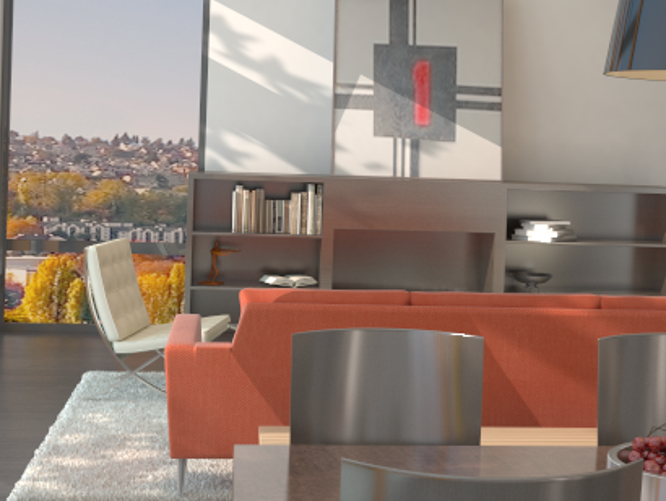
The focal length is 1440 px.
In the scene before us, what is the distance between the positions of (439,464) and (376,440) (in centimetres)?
37

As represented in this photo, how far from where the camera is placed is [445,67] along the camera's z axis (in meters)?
10.1

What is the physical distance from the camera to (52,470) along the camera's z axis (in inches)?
240

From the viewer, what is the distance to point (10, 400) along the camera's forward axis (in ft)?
25.4

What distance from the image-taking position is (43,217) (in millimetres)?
10324

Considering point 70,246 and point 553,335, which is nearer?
point 553,335

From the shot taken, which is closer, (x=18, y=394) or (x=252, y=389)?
(x=252, y=389)

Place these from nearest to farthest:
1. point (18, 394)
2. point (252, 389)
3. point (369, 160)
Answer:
point (252, 389) < point (18, 394) < point (369, 160)

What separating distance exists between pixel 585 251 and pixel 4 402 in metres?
4.49

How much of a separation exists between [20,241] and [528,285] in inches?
140

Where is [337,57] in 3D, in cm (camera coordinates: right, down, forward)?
(3, -135, 1007)

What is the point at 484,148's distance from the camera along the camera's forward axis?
1008cm

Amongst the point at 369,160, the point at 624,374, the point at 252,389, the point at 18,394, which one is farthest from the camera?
the point at 369,160

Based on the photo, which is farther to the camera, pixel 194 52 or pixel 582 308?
pixel 194 52

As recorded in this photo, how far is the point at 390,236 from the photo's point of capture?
9.75m

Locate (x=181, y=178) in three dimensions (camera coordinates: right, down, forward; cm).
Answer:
(-107, -52, 1036)

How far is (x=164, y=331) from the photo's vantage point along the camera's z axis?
25.8 feet

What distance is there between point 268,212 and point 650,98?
2977mm

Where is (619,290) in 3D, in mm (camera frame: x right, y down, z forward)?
(2059, 288, 10244)

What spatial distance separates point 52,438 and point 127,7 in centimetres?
436

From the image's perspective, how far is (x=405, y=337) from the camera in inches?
145

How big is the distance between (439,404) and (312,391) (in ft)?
1.06

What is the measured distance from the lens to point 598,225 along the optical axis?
10.4 meters
